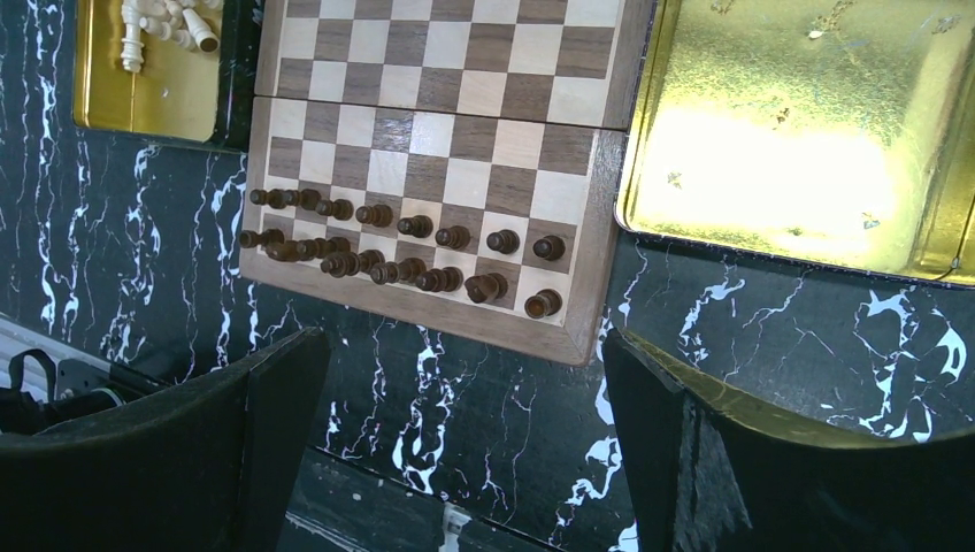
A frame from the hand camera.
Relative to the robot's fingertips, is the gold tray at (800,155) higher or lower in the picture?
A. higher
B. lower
A. higher
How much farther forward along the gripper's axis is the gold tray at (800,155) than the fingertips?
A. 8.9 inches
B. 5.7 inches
B. 5.7 inches
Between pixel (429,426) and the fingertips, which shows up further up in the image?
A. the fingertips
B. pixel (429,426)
A. the fingertips
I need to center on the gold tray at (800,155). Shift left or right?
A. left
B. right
B. right
